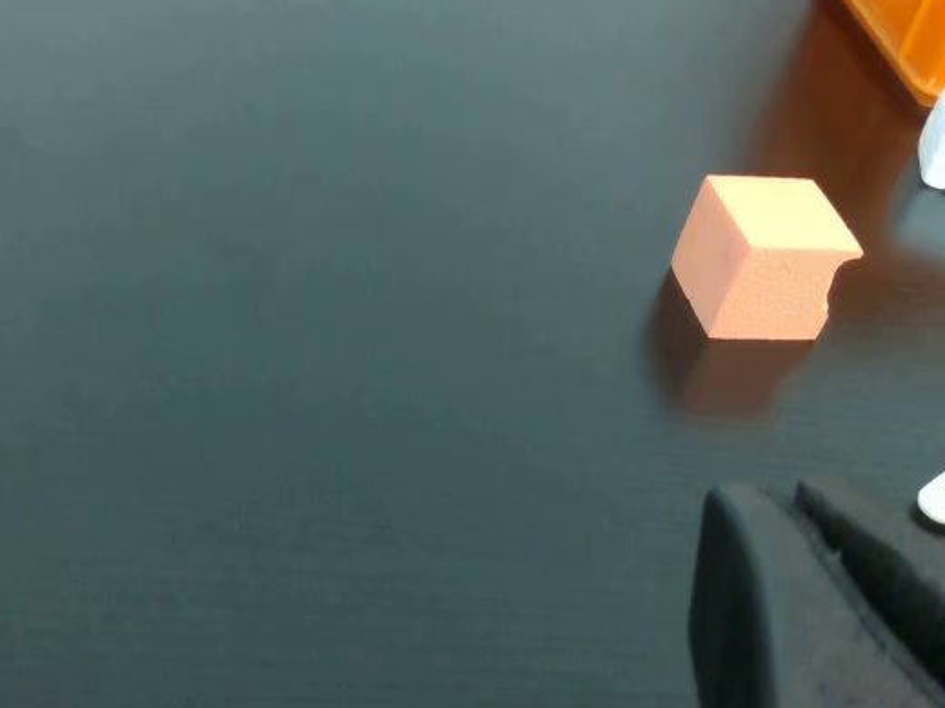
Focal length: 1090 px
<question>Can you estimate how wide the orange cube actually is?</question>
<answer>5 centimetres</answer>
